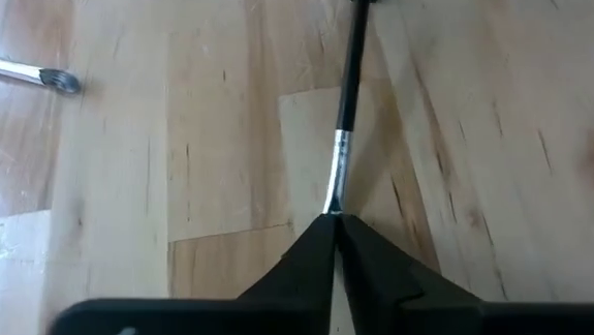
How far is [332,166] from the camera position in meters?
0.115

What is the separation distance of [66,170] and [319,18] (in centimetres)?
11.5

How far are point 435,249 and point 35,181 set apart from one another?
146 millimetres

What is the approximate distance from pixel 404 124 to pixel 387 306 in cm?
7.4

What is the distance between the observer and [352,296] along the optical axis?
9.0 cm

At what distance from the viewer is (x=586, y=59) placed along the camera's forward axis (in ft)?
0.391

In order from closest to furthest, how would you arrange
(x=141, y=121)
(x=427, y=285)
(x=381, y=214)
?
(x=427, y=285)
(x=381, y=214)
(x=141, y=121)

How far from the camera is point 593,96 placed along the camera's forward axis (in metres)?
0.114

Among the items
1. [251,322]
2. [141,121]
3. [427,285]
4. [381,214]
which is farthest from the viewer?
[141,121]

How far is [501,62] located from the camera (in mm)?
123

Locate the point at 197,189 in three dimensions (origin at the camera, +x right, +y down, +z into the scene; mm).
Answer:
(-35, 8, 120)

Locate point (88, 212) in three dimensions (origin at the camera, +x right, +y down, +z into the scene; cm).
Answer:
(-7.5, 1.6, 12.2)

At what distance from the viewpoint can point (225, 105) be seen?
0.427ft

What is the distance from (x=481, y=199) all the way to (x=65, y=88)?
162 millimetres

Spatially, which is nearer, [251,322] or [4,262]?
[251,322]

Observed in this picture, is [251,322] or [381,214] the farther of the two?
[381,214]

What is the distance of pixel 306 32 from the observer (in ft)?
0.451

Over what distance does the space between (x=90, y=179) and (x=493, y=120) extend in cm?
14.8

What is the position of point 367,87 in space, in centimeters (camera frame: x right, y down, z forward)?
(2.7, -3.0, 12.6)

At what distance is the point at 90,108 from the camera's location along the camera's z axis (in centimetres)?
13.7

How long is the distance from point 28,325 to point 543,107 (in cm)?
19.1

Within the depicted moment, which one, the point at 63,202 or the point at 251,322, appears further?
the point at 63,202

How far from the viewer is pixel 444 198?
0.358 ft
